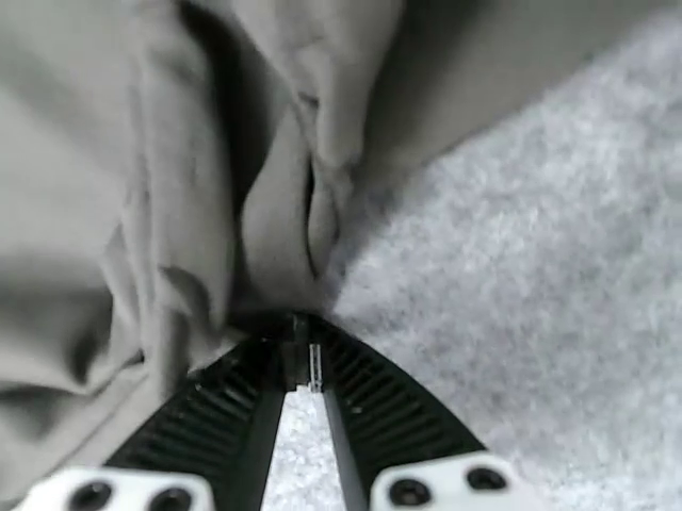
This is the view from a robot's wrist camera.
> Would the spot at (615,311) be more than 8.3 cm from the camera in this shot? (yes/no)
yes
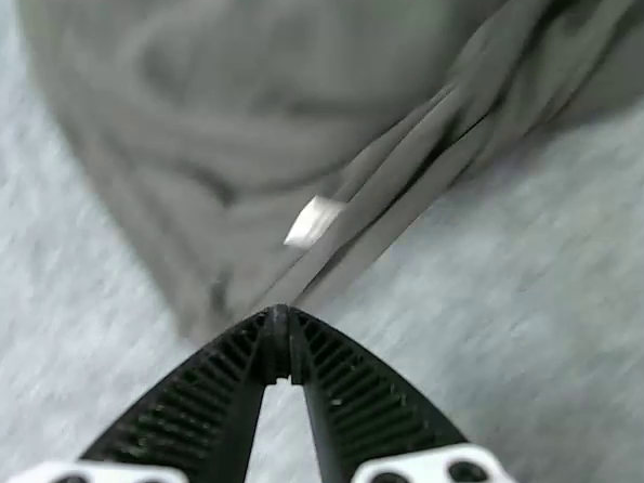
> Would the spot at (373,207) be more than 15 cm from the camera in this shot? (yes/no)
yes
